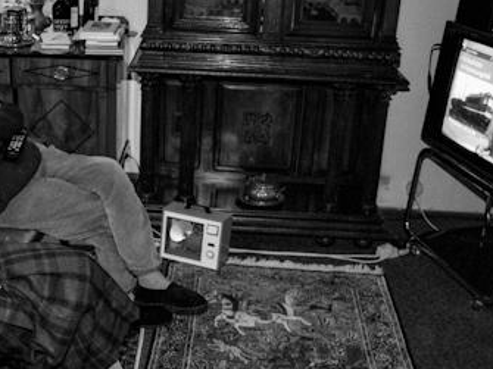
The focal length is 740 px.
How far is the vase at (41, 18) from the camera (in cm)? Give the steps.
Opposite edges: (39, 4), (39, 35)
Actual size ≈ 17.8 cm
Apparent size = 35 − 4 = 31 px
Distance from the camera = focal length × actual size ÷ apparent size = 740 × 17.8 ÷ 31 = 424.9 cm
